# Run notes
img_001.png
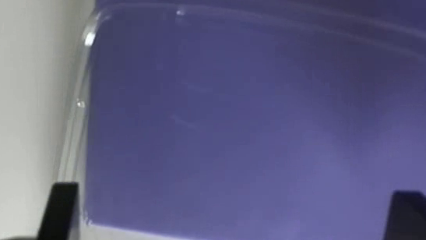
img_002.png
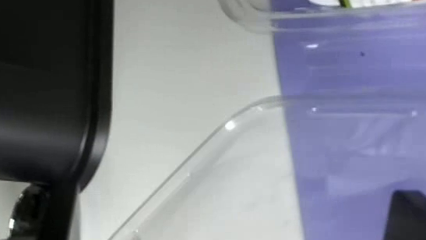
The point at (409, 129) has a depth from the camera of 26.9 centimetres.
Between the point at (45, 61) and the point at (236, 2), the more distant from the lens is the point at (45, 61).
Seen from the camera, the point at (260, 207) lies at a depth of 33.0 centimetres.
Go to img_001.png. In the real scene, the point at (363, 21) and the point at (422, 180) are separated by 5.7 centimetres, point to point.
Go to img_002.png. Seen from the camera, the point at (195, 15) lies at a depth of 39.7 centimetres.
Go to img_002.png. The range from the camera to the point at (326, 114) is 30.4 centimetres.
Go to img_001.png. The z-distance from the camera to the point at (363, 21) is 20.8 centimetres.
